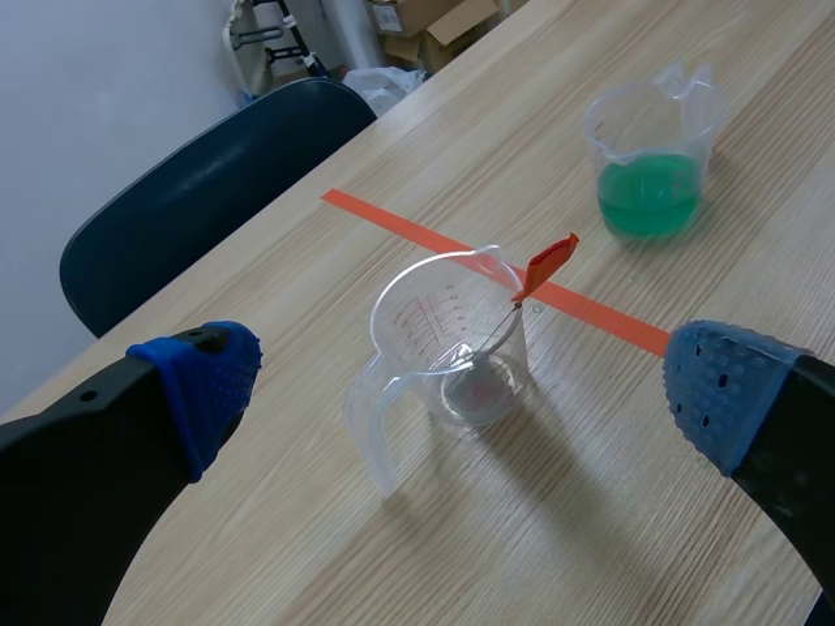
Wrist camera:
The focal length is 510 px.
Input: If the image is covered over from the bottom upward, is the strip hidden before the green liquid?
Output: yes
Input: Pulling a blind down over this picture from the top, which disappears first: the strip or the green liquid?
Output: the green liquid
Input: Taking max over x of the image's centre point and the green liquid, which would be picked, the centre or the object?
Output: the object
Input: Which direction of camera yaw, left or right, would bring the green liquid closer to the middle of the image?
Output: right
